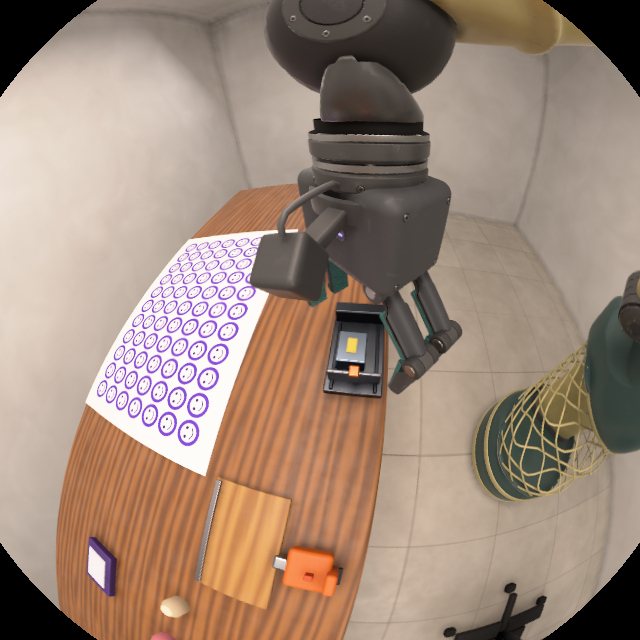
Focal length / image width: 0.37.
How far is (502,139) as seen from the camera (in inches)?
51.48

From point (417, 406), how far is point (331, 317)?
830 mm

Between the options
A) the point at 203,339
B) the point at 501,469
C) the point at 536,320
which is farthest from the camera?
the point at 536,320

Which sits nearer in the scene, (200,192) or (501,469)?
(501,469)

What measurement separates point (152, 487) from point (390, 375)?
1112mm

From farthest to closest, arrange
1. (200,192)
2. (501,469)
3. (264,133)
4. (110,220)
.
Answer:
(264,133)
(200,192)
(110,220)
(501,469)

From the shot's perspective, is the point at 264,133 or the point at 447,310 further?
the point at 264,133

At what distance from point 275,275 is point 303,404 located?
1.103 feet

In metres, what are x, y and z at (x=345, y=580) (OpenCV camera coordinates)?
(0.037, 0.377, 0.186)

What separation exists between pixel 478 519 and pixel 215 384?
1.232 m

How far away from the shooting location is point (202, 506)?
0.889ft

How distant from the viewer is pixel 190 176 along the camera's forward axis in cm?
144.8

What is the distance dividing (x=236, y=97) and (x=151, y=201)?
1.491 metres

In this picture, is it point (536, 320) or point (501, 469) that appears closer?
point (501, 469)

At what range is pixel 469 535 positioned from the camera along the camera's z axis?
1.892 feet

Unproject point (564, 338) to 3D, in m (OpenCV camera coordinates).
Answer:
(1.831, 0.139, 1.069)

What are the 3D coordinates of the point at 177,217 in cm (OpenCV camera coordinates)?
(-107.5, -77.3, 143.0)

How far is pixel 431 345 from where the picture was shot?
0.459 feet

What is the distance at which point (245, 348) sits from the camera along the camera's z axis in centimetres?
46.2

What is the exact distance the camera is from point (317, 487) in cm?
29.1

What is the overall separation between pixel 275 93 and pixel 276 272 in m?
2.564

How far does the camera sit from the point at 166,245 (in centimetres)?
137.9

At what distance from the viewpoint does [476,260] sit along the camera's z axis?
1.651m
